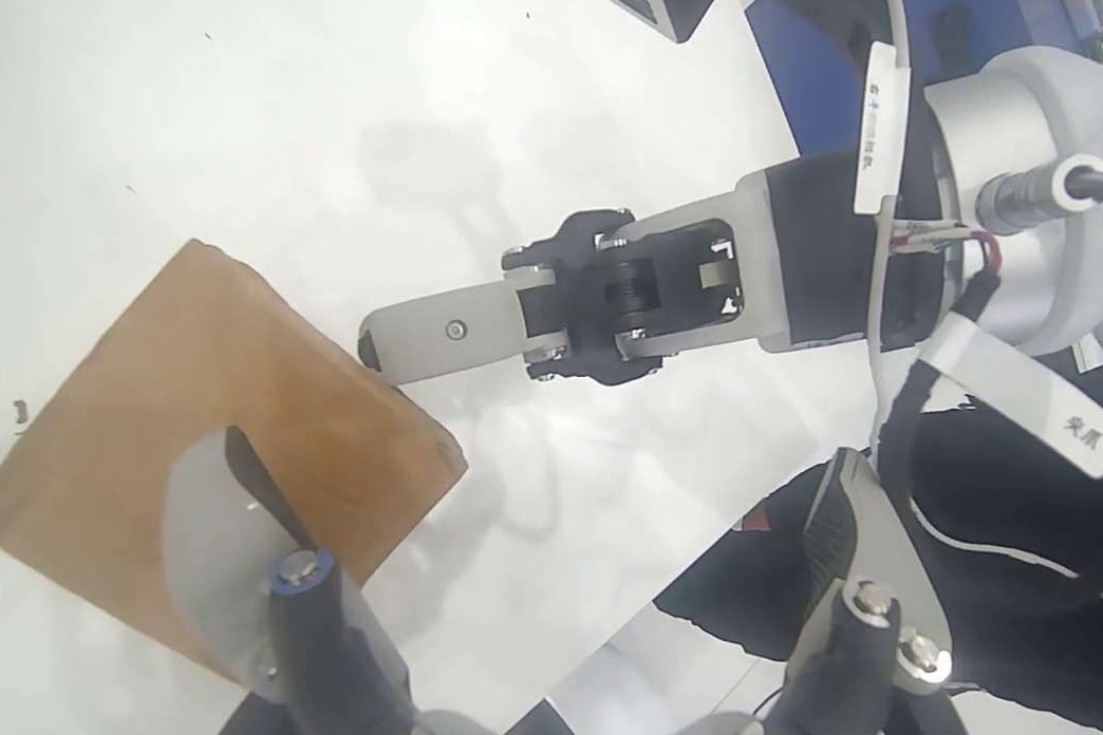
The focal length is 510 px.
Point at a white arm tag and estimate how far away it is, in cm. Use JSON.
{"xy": [984, 365], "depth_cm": 9.1}
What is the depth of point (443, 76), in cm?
25.6
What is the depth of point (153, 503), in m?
0.111
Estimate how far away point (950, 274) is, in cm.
12.1
